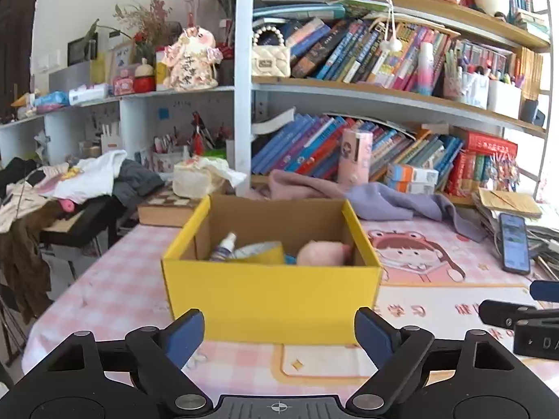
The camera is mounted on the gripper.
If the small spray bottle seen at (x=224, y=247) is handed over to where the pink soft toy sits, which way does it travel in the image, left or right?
right

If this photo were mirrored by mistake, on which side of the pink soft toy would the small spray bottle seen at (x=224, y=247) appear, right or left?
right

